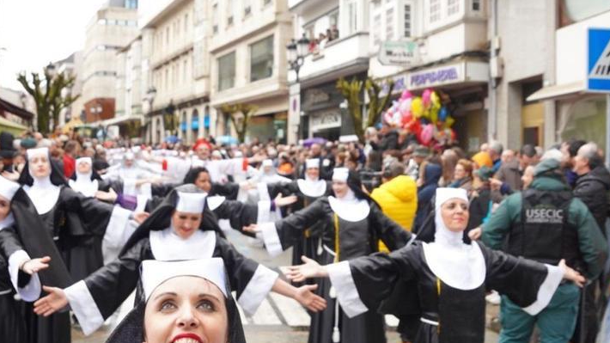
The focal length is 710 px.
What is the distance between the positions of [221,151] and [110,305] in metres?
17.8

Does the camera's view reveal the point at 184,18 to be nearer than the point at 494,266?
No

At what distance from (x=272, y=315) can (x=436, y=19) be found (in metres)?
15.1

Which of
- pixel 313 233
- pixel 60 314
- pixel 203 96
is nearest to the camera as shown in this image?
pixel 60 314

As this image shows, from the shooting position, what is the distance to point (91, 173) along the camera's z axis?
35.5ft

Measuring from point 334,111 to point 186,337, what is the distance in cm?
3056

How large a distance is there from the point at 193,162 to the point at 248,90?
92.2ft

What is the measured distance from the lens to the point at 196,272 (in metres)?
2.41

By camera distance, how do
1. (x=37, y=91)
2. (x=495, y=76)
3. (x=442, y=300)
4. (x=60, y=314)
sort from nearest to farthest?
(x=442, y=300), (x=60, y=314), (x=495, y=76), (x=37, y=91)

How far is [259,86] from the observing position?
41.5 meters

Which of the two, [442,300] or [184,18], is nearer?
[442,300]

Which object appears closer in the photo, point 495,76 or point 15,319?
point 15,319

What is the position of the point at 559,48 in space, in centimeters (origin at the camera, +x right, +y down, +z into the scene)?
(578, -279, 1708)

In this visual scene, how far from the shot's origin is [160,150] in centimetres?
2437

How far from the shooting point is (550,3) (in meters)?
17.5

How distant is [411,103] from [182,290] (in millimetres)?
18874

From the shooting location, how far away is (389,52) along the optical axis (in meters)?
21.9

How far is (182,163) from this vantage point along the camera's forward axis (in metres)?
15.9

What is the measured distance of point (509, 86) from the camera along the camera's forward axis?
63.6ft

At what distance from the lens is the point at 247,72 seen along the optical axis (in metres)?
44.3

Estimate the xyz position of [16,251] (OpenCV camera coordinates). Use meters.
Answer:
(-2.03, 0.56, 4.86)

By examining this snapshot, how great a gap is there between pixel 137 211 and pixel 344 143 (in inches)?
457

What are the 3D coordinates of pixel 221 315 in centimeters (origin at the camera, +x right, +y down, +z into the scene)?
(-28, 49, 238)
